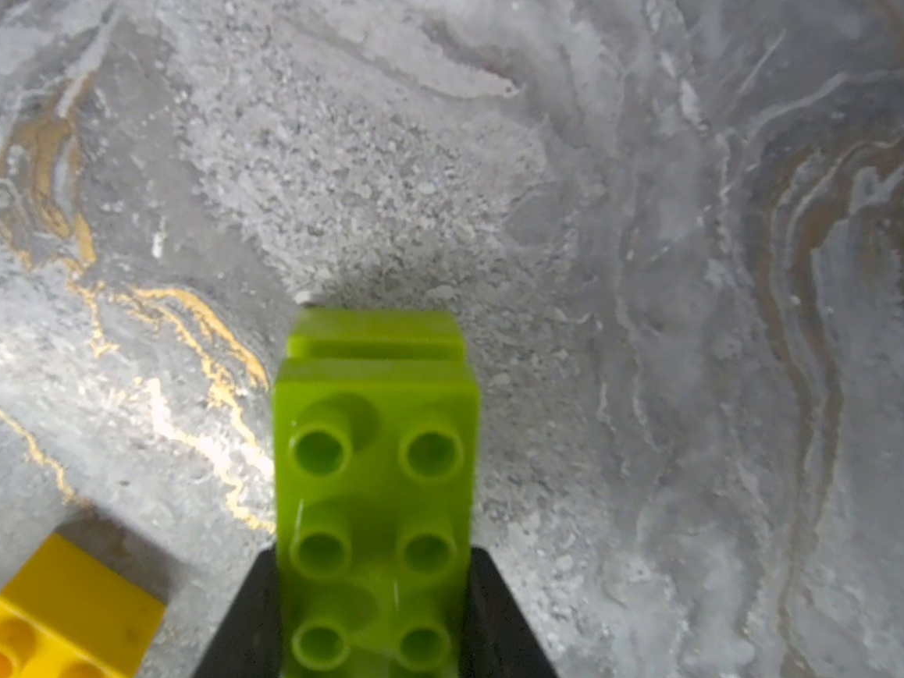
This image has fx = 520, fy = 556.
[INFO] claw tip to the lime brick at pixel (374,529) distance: 19 millimetres.
